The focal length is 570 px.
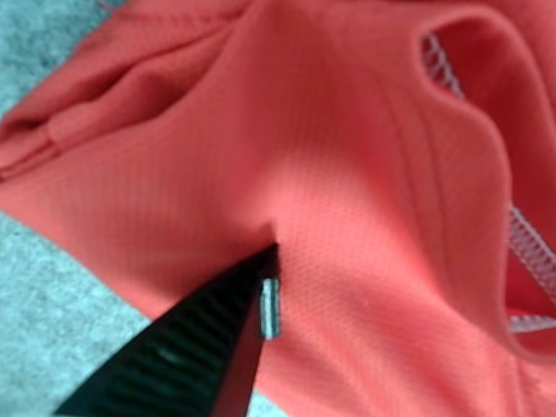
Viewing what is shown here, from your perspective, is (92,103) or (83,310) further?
(83,310)

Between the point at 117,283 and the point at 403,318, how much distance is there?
59mm

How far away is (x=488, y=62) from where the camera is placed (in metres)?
0.102

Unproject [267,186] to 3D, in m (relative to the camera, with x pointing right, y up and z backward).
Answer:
(-0.002, 0.004, -0.113)

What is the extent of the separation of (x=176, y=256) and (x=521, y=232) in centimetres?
7.1

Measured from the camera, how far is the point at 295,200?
0.373 ft

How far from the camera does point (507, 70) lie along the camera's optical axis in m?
0.102

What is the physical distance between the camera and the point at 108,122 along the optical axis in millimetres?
103

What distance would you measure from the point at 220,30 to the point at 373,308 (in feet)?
0.209

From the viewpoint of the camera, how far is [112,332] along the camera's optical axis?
0.130 m

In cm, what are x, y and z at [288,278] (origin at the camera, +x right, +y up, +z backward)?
(0.2, -1.5, -12.0)

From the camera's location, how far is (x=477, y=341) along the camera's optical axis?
120 mm

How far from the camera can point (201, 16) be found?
10.1 centimetres

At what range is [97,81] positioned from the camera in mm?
104

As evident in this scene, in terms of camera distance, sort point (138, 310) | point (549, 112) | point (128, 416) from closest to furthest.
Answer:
point (128, 416)
point (549, 112)
point (138, 310)

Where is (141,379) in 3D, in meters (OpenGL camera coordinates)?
(-0.021, -0.026, -0.090)

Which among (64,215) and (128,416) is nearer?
(128,416)

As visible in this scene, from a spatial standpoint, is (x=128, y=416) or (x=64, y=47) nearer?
(x=128, y=416)

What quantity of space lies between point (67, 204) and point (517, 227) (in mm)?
89

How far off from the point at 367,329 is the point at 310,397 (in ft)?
0.069

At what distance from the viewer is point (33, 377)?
133mm

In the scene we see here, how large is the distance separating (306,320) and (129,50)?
0.065 metres

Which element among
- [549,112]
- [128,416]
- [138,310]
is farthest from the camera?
[138,310]
